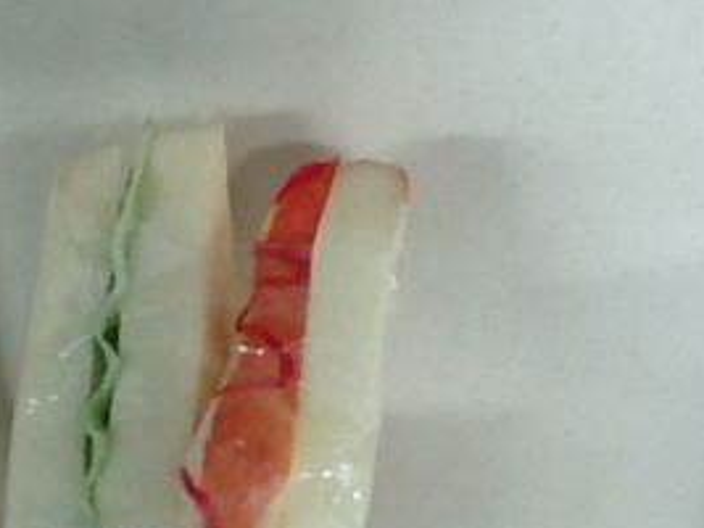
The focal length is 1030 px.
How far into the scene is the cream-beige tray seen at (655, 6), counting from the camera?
~169mm
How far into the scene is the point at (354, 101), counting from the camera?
~176mm
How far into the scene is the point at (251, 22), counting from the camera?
~171mm
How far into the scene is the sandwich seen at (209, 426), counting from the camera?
~121mm
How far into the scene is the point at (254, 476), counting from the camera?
~118mm
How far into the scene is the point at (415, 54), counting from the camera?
~172mm
